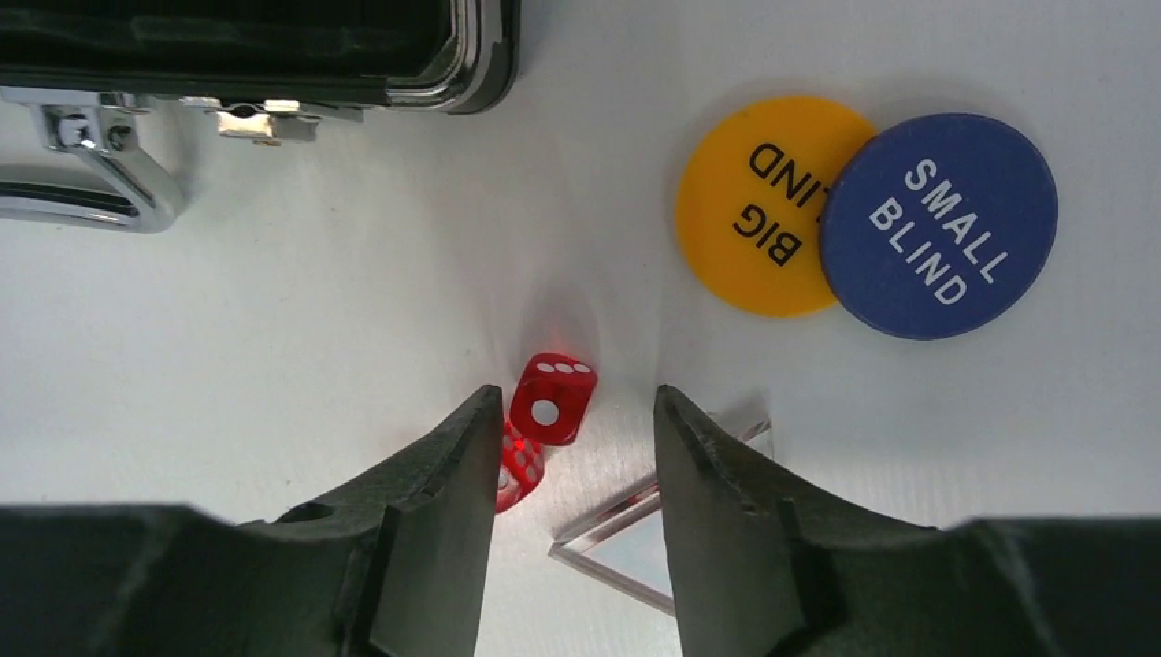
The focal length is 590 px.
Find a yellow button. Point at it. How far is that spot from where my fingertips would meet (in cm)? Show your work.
Where the fingertips would meet: pixel (579, 396), depth ≈ 14.9 cm
Yellow button: pixel (767, 163), depth ≈ 12.9 cm
Forward = object depth - fingertip depth = 12.9 - 14.9 = -2.0 cm
Right of the fingertips ≈ 4.1 cm
Down from the fingertips ≈ -5.3 cm
Straight-line distance = √(forward² + right² + down²) = √((-2.0)² + 4.1² + (-5.3)²) = 7.0 cm
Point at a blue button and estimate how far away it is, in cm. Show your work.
Position in the image: (941, 211)
Opposite edges: (822, 226), (1054, 226)
Size in pixels = 1054 - 822 = 232 px
Real size ≈ 4.6 cm
Depth = focal length · real size / size in pixels = 590 · 4.6 / 232 = 11.7 cm
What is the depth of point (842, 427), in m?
0.144
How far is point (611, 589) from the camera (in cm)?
17.0
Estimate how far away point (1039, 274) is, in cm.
12.6
